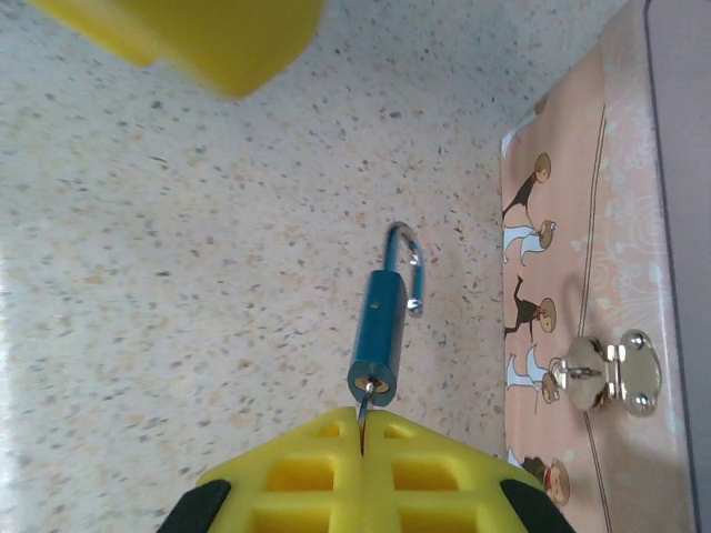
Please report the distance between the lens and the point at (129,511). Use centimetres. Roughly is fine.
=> Estimated at 15 centimetres.
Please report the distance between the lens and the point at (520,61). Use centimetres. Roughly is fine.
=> Estimated at 23 centimetres.
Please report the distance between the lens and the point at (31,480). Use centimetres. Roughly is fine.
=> Estimated at 15 centimetres.
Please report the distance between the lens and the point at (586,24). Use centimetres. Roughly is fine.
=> Estimated at 24 centimetres.
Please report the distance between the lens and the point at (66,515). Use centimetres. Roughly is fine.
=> Estimated at 15 centimetres.
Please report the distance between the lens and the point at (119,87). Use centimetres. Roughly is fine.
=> Estimated at 18 centimetres.
